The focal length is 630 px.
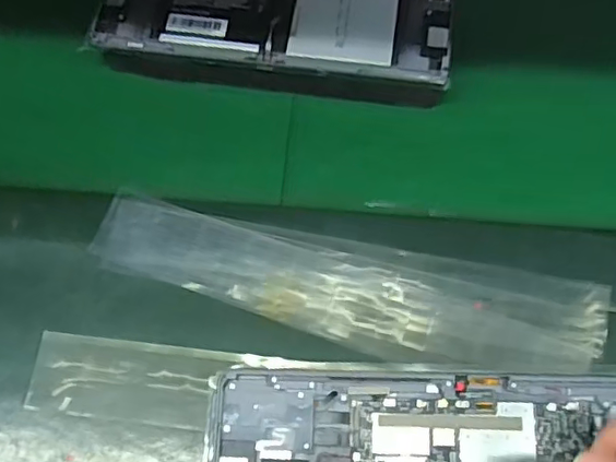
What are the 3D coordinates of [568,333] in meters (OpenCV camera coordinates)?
(0.163, 0.065, 0.388)

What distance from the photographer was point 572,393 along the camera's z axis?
32.3 cm

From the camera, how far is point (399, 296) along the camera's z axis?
401 millimetres

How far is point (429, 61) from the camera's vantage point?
458mm

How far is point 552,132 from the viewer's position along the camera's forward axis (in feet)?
1.510

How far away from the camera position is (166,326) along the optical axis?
405 millimetres

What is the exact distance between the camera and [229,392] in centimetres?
32.6

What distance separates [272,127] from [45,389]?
231mm

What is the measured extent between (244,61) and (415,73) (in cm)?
12.1

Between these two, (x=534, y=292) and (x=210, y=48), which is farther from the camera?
(x=210, y=48)

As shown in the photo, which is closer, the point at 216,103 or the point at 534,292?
the point at 534,292

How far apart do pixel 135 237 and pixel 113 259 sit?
0.067ft

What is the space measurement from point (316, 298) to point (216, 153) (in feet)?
0.431

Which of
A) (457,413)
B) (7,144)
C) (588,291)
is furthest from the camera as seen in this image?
(7,144)

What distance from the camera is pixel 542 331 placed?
1.277 feet

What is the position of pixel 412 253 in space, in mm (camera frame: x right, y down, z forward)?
(69, 16, 418)

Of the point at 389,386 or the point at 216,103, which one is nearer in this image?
the point at 389,386

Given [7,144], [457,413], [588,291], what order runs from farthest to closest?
[7,144] → [588,291] → [457,413]

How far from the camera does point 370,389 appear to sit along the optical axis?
0.326 meters

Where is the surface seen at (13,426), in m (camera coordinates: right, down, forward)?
(-0.179, 0.119, 0.378)

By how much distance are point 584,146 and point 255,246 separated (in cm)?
24.6

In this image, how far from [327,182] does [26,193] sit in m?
0.209

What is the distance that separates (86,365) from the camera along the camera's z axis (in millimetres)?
388
